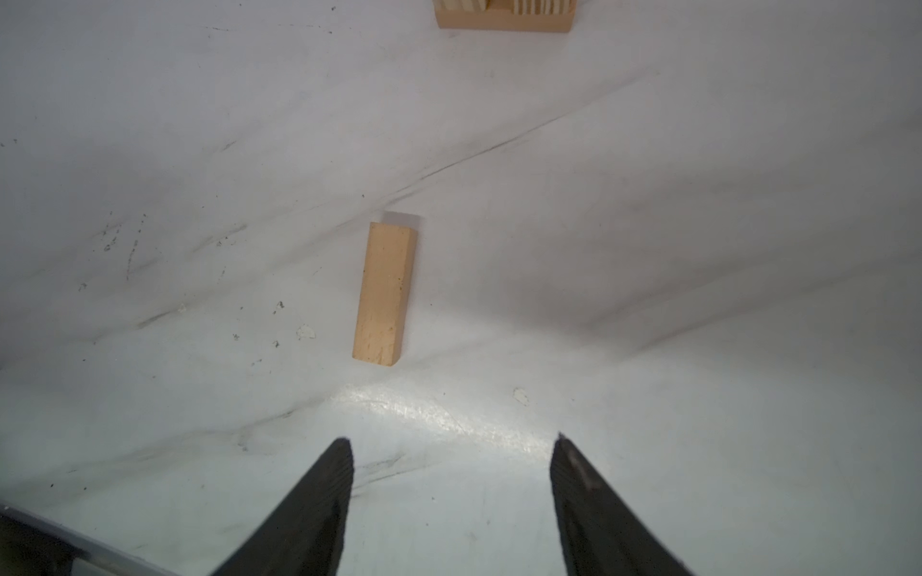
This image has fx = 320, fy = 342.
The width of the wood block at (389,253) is 2.7cm.
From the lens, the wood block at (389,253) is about 18.4cm away.
